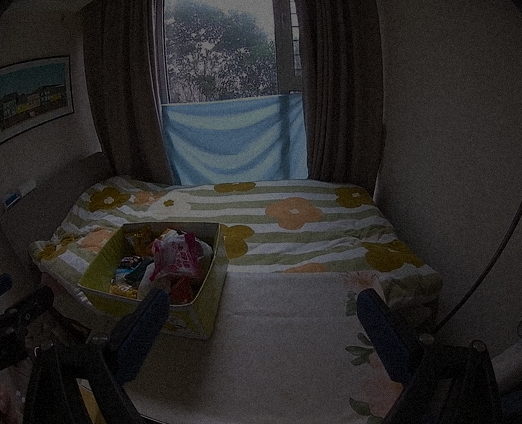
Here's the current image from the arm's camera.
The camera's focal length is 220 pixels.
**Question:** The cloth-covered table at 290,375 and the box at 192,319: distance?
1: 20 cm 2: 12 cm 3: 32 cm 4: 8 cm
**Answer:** 1

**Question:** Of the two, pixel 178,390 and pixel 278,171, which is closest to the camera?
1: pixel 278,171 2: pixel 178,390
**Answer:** 2

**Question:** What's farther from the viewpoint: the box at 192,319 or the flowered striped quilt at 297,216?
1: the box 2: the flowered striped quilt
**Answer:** 2

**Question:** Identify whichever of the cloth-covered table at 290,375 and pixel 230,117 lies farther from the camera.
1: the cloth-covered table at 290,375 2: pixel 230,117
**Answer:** 2

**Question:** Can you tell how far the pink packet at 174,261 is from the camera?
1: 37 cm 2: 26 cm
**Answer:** 1

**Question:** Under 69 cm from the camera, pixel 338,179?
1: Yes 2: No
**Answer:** 2

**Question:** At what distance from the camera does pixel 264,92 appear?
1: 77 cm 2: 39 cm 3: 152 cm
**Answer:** 3

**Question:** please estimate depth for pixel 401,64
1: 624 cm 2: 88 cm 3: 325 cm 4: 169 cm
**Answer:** 2

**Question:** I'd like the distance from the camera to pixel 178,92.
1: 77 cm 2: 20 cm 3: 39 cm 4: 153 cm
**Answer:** 4

